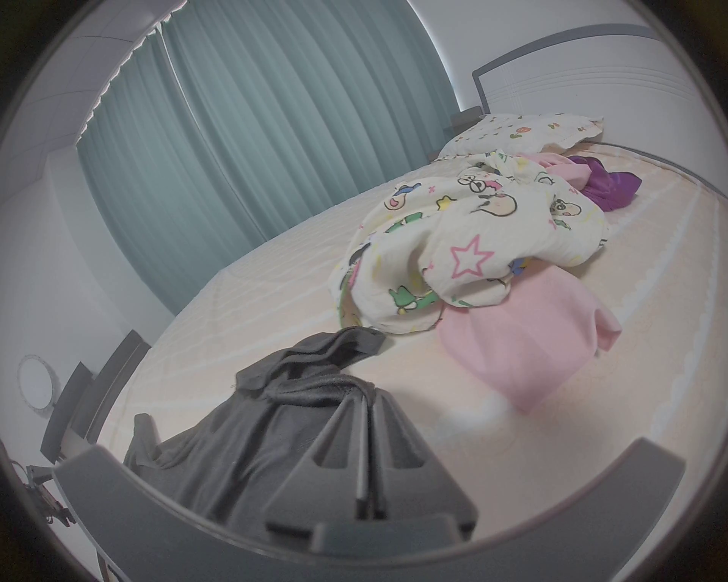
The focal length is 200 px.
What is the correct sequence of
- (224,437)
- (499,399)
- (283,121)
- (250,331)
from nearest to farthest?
1. (499,399)
2. (224,437)
3. (250,331)
4. (283,121)

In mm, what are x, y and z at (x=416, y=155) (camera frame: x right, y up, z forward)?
(373, 967, 1199)

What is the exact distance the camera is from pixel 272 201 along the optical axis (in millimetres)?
1268

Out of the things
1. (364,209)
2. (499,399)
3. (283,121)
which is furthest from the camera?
(283,121)

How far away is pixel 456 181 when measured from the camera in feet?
0.56

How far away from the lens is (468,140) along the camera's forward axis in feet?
2.11

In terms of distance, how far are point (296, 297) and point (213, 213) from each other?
5.082 feet

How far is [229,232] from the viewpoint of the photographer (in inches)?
52.79

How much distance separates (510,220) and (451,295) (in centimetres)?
5.8

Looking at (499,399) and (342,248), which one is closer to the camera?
(499,399)

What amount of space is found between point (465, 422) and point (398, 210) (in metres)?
0.20

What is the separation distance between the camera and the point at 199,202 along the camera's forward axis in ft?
3.85

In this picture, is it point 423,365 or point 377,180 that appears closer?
point 423,365

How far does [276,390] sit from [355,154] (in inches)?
55.99

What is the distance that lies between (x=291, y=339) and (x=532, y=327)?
0.750 ft

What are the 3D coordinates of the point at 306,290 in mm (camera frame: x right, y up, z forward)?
(-93, 2, 309)

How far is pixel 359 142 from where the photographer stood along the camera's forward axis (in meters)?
1.11

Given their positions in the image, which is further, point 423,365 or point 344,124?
point 344,124

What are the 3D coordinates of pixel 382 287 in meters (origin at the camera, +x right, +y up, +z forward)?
(0.013, 0.003, 0.133)

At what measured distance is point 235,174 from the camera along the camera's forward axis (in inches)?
43.93

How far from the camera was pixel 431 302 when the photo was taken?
134 mm

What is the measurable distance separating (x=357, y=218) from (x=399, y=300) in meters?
0.47

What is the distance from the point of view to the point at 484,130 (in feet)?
2.00
